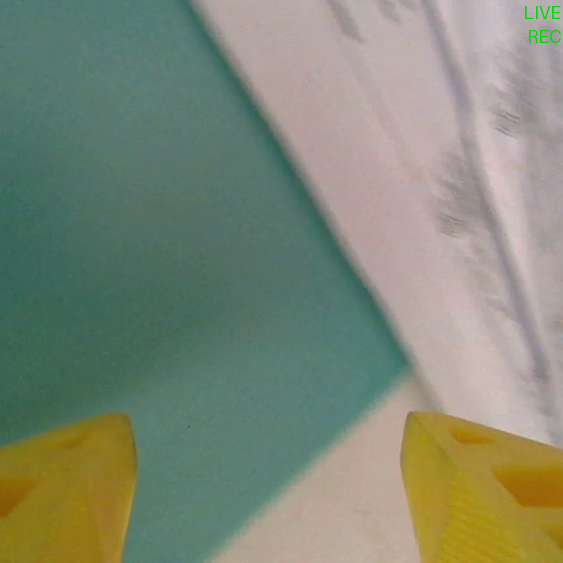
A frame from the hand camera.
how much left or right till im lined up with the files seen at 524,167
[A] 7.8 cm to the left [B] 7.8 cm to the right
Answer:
[B]
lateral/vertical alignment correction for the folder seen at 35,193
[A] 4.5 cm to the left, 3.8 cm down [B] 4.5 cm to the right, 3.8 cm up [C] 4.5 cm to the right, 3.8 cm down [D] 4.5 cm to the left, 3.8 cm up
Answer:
[D]
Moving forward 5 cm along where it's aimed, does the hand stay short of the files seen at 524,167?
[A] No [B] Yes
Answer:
[B]
